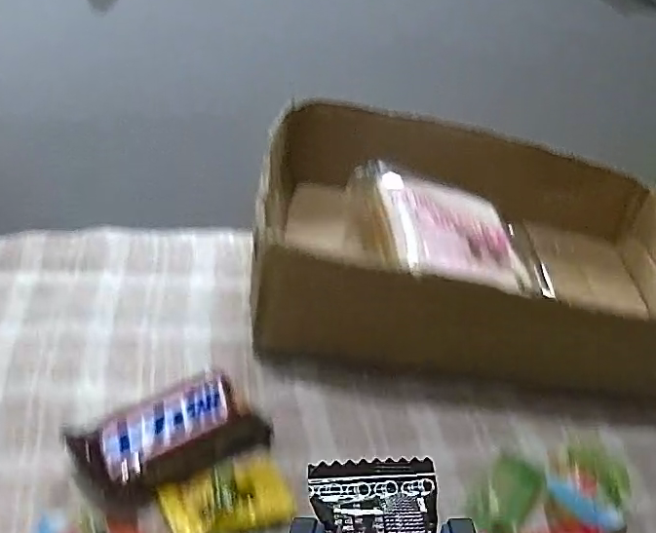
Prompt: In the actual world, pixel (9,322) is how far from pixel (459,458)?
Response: 22.3 centimeters.

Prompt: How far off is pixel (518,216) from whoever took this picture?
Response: 40.4 centimeters.

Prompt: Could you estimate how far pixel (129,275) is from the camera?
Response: 30.7 centimeters.

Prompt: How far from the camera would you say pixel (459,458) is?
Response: 24.4 centimeters.

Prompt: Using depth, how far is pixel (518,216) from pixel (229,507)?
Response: 29.1 centimeters.

